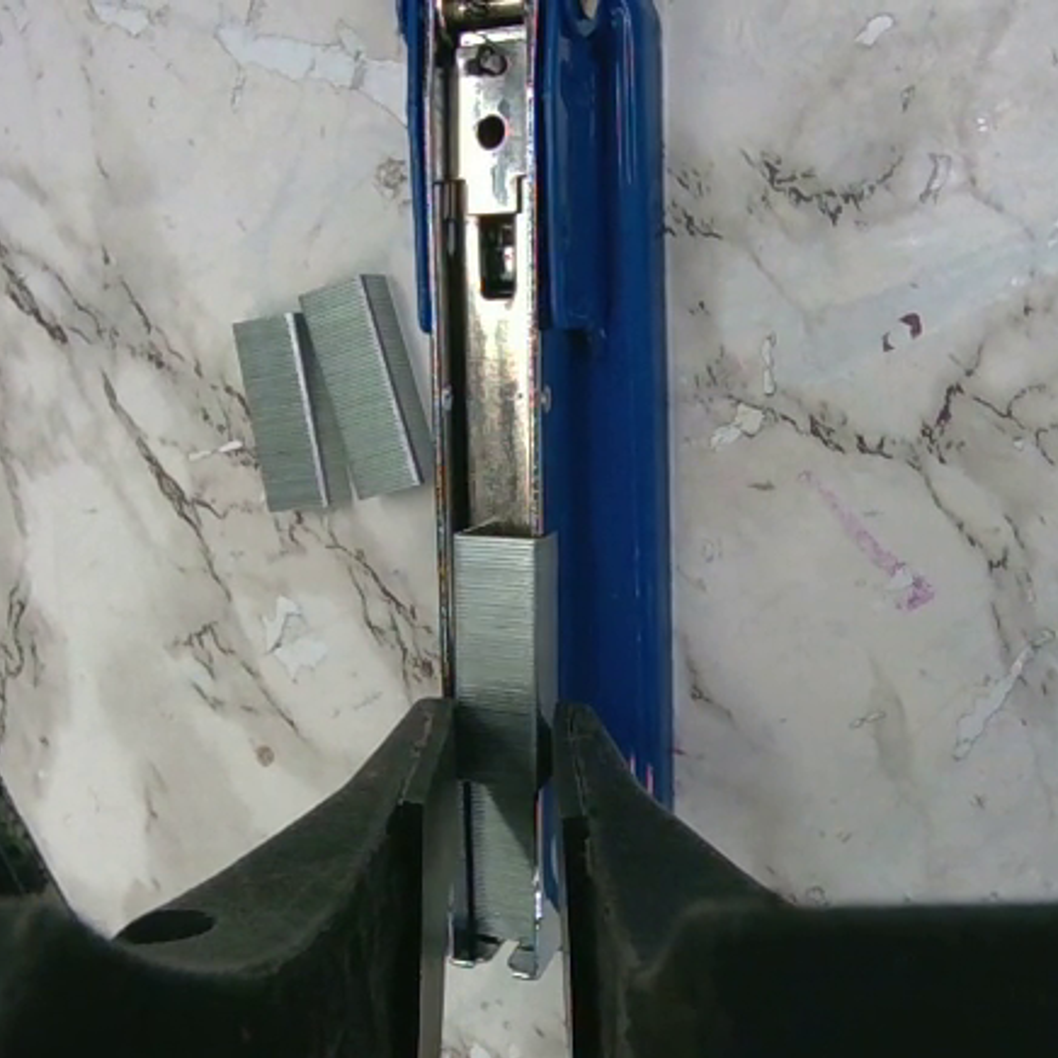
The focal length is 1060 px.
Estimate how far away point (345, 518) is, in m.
0.187
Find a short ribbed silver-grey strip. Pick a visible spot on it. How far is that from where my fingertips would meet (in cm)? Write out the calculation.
Where the fingertips would meet: pixel (512, 722), depth: about 14.9 cm
Short ribbed silver-grey strip: pixel (353, 321), depth: about 17.0 cm
Forward = object depth - fingertip depth = 17.0 - 14.9 = 2.1 cm
Right of the fingertips: about -2.7 cm
Down from the fingertips: about -6.2 cm
Total distance = sqrt(forward^2 + right^2 + down^2) = sqrt(2.1^2 + (-2.7)^2 + (-6.2)^2) = 7.1 cm
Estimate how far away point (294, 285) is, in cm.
18.0
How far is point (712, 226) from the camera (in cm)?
15.5
